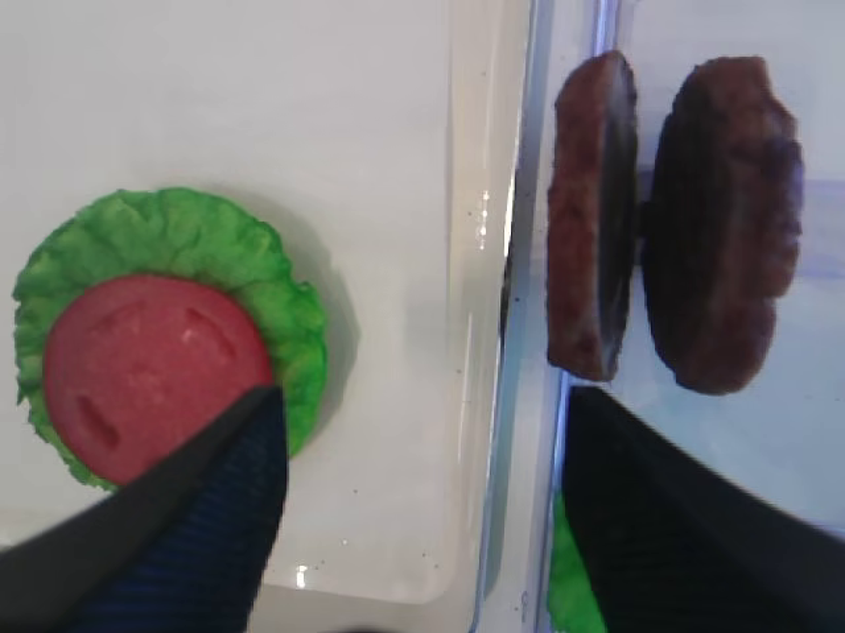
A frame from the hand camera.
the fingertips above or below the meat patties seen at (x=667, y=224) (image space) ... below
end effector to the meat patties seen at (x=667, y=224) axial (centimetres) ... 8.5
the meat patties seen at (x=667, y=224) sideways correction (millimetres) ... 74 to the right
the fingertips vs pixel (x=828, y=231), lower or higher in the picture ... lower
